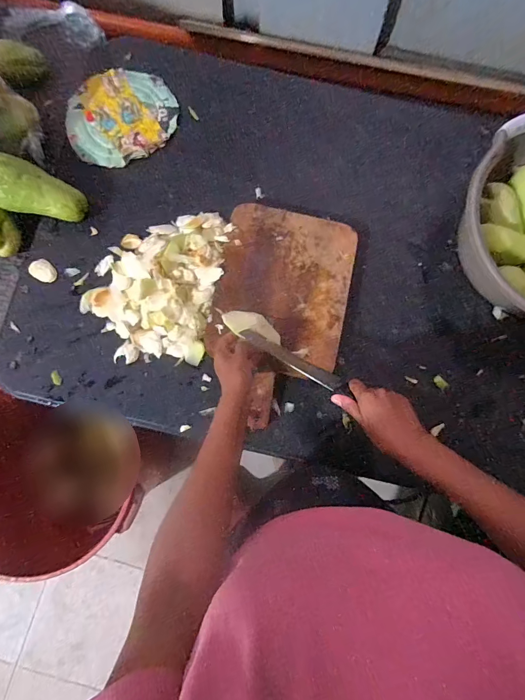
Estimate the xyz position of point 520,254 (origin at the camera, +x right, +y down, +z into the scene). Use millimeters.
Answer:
(452, -167, 614)

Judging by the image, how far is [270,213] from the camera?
0.65 metres

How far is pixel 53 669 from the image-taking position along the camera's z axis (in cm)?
126.4

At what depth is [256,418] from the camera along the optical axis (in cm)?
61.4

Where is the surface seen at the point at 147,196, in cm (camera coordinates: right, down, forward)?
(-22.3, -29.9, 68.0)

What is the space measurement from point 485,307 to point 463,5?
106.3 centimetres

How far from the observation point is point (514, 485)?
0.63m

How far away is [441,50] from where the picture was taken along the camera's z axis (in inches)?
47.67

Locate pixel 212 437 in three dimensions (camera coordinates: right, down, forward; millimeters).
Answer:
(-63, 110, 441)

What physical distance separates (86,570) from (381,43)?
7.047ft

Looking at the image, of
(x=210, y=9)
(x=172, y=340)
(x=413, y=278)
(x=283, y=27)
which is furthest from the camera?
(x=283, y=27)

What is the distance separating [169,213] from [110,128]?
0.20 m

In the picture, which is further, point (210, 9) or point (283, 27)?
point (283, 27)

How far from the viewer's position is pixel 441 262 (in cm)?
69.0

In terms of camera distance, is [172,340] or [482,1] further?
[482,1]

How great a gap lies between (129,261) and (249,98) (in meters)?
0.42

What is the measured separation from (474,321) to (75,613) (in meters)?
1.60

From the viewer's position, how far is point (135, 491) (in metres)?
0.83

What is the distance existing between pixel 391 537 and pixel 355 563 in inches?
1.95

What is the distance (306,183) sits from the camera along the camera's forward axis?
2.389 ft

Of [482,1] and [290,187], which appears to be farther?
[482,1]

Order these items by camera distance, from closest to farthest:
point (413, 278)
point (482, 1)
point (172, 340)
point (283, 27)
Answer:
point (172, 340)
point (413, 278)
point (482, 1)
point (283, 27)

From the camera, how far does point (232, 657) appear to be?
0.619 ft
